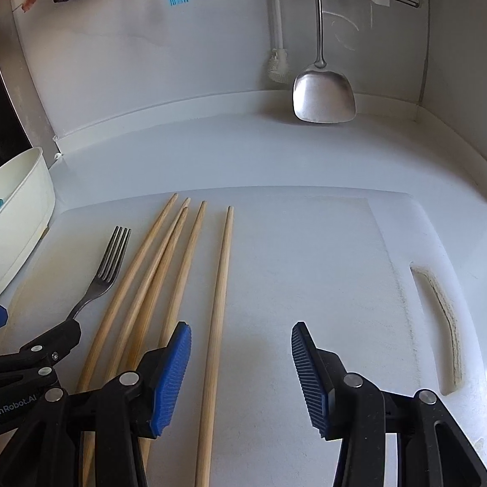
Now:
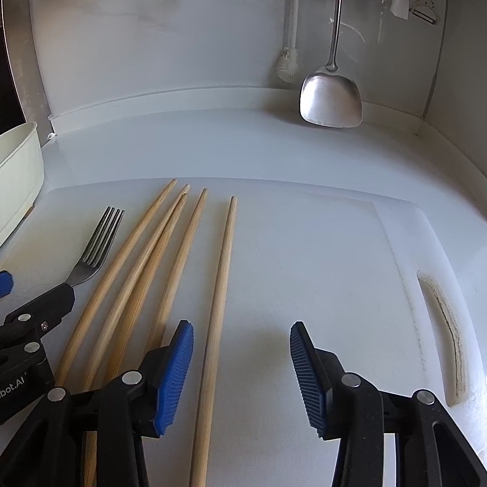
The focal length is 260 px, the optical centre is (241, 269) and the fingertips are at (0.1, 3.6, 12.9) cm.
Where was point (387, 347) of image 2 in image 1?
[380, 340]
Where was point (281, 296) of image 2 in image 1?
[281, 300]
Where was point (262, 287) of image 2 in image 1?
[259, 290]
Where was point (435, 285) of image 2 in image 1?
[431, 276]
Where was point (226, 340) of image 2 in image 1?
[226, 341]
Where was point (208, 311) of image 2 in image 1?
[209, 316]
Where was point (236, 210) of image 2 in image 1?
[233, 219]
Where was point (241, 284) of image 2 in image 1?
[240, 288]
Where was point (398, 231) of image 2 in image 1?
[392, 225]
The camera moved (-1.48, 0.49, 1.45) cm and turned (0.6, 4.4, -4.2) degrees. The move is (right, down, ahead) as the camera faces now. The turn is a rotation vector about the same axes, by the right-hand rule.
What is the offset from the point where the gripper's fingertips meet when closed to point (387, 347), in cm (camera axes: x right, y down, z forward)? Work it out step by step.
Match in image 1: (380, 340)
Lens distortion: too large to triangulate
Estimated depth ≈ 12.4 cm
Right of the camera ≈ 8.2 cm
Down from the camera ≈ 4.4 cm
From the fingertips = (right, down, depth) − fingertips = (8.2, 4.4, 12.4) − (0.1, 3.6, 12.9) = (8.1, 0.8, -0.5) cm
Would closing now pinch that exact spot? no
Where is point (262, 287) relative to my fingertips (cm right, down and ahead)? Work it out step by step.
Match in image 1: (259, 290)
Lens distortion: small
Corrected for the turn = (259, 290) rotated by (-0.6, -4.4, 4.2) degrees = (237, 293)
Shift in x = 237 − 262 = -25 px
Pixels from centre = 237 − 241 = -4 px
Depth = (focal length × move right − pixels from centre × move ahead) / shift = (260 × (-1.48) − (-4) × 1.45) / (-25) = (-384.8 − (-5.8)) / (-25) = -379 / (-25) = 15.2 cm
Right of the camera = (x − centre x) × depth / focal length = (262 − 241) × 15.2 / 260 = 1.2 cm
Down from the camera = (y − centre y) × depth / focal length = (287 − 269) × 15.2 / 260 = 1.1 cm
From the fingertips = (right, down, depth) − fingertips = (1.2, 1.1, 15.2) − (0.1, 3.6, 12.9) = (1.1, -2.5, 2.3) cm
Would closing now pinch that exact spot? no
